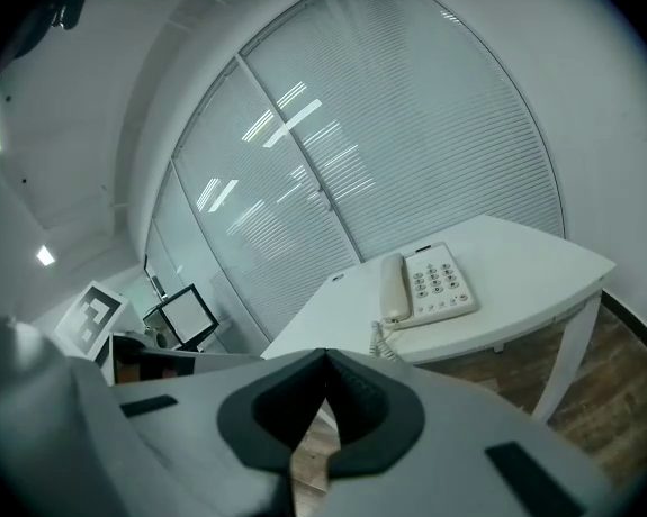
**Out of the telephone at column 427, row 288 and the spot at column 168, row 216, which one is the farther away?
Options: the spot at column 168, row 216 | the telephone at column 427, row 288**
the spot at column 168, row 216

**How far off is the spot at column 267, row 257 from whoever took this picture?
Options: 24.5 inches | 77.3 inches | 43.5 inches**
43.5 inches

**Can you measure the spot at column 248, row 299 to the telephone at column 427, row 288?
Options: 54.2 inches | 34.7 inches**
54.2 inches

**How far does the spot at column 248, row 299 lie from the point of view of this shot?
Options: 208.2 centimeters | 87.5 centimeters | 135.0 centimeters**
135.0 centimeters

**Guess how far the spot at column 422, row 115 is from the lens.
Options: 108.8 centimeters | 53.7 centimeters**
53.7 centimeters

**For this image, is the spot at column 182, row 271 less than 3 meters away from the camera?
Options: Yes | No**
Yes

